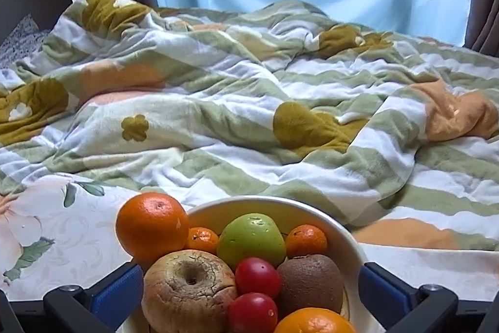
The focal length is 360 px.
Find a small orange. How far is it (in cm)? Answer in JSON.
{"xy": [306, 241], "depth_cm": 27.6}
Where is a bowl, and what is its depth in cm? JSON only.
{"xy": [346, 235], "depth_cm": 27.7}
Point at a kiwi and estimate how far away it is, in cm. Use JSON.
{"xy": [309, 284], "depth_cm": 24.2}
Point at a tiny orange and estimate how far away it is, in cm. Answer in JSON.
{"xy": [202, 241], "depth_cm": 28.6}
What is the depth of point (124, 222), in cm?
25.8
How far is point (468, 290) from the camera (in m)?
0.264
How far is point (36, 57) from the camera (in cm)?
93.2
